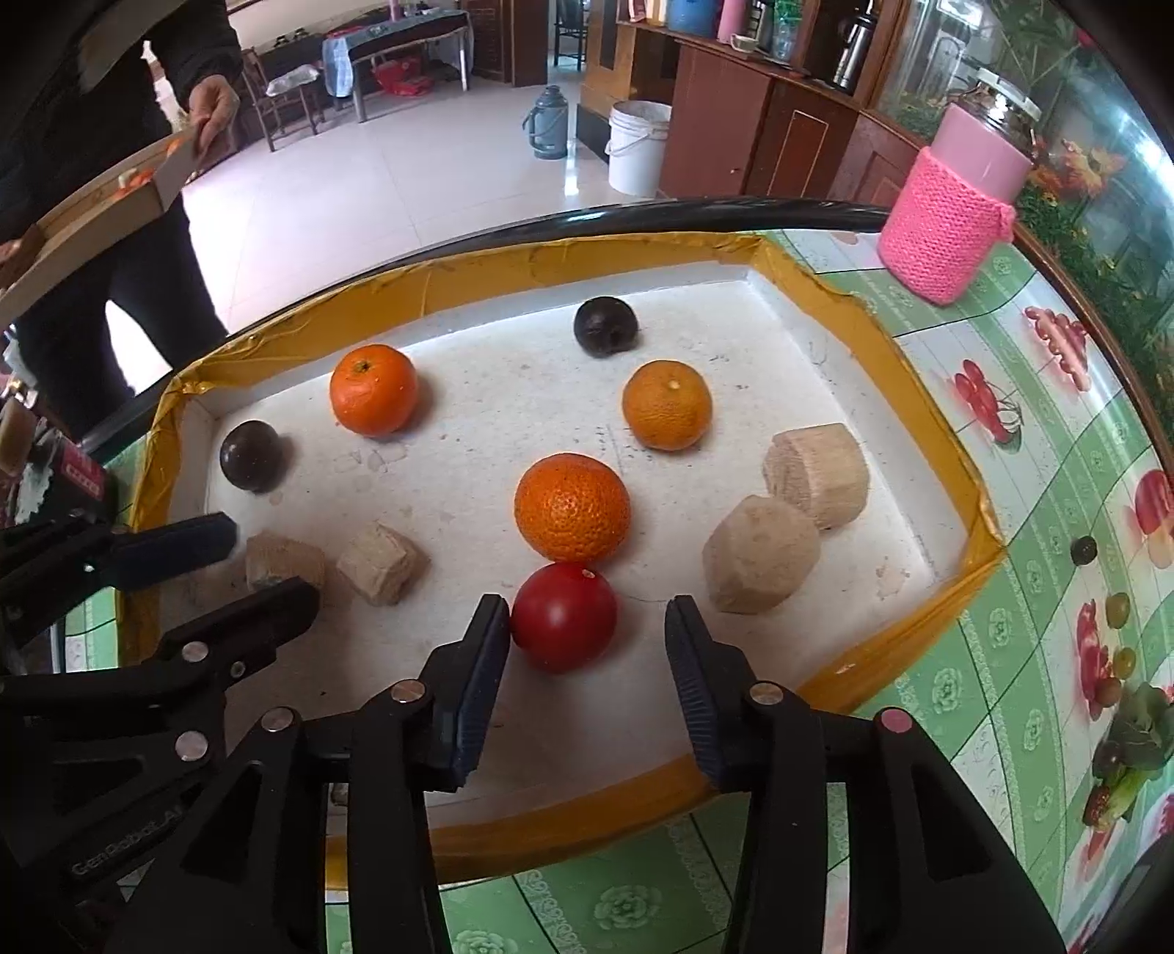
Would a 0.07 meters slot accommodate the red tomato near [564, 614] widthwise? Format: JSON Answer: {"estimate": true}
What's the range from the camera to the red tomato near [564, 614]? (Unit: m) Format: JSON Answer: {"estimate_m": 0.110}
